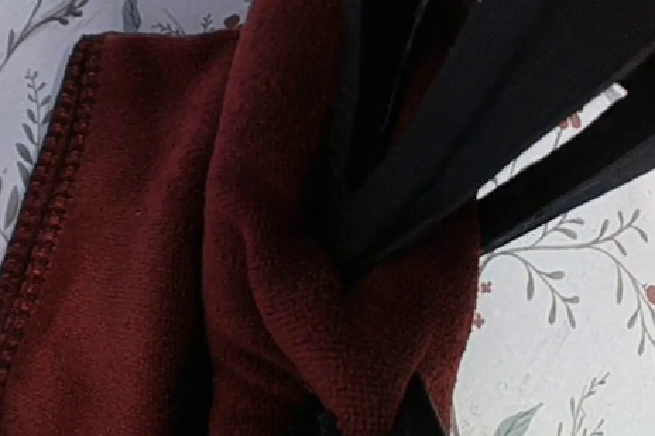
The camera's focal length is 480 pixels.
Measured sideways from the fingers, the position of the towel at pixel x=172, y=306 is 4 centimeters left.
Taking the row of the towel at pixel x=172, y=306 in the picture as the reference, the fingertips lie below it.
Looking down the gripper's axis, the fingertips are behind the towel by 1 centimeter.
